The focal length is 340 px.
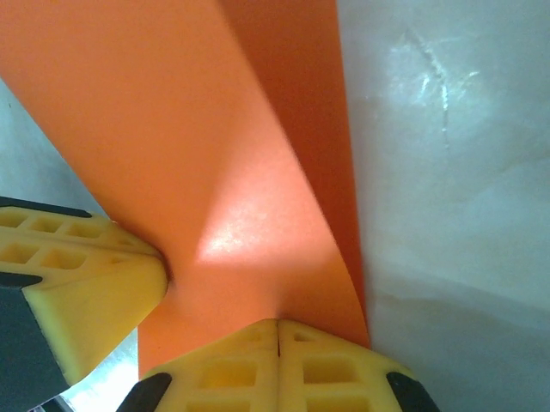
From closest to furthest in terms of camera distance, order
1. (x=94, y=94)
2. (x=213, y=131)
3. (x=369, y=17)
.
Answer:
(x=369, y=17)
(x=213, y=131)
(x=94, y=94)

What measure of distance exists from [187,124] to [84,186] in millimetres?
79

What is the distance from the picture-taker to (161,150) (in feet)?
0.317

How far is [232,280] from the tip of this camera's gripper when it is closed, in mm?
20

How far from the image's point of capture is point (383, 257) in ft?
0.223

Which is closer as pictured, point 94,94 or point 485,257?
point 485,257

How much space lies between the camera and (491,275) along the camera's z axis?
57 millimetres

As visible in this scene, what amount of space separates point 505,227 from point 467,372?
31 millimetres

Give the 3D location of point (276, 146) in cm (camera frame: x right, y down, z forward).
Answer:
(0.0, -1.3, 7.0)

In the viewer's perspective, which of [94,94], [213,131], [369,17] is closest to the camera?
[369,17]

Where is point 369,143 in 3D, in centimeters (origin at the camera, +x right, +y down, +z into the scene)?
(1.7, -1.2, 6.2)

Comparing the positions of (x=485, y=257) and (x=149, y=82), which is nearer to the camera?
(x=485, y=257)

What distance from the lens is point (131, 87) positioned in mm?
96

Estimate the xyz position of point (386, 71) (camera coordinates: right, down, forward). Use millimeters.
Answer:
(19, -23, 57)

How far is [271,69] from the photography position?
0.212 feet

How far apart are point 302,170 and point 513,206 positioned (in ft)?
0.119

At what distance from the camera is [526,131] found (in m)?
0.048

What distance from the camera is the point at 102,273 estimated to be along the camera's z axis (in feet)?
0.319

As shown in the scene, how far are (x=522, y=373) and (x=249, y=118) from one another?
0.070 m

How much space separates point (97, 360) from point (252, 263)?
0.189 feet

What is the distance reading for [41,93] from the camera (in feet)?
0.423

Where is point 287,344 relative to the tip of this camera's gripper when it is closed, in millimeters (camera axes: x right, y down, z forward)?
(2, -5, -19)

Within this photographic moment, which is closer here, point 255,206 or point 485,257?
point 485,257

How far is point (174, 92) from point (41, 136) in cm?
10.1

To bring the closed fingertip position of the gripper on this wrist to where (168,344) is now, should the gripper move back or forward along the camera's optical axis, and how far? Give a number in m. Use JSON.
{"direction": "forward", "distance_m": 0.043}

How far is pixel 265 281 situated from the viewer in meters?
0.088

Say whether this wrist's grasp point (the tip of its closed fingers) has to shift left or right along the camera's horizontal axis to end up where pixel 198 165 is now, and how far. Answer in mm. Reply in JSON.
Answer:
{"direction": "left", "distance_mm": 21}
